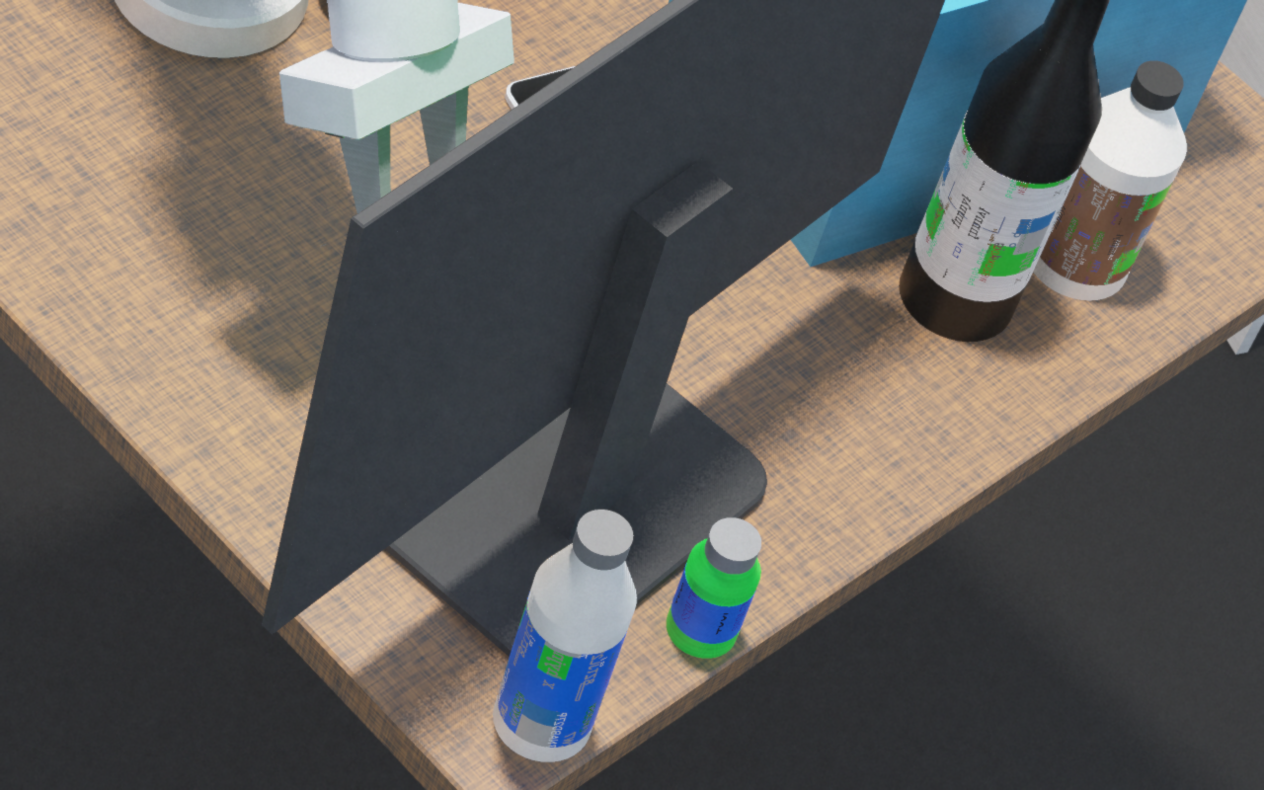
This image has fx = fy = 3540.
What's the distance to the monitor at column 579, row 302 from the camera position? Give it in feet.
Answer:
6.2
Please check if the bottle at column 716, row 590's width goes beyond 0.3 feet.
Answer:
No.
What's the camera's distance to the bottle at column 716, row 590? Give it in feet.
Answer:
6.5
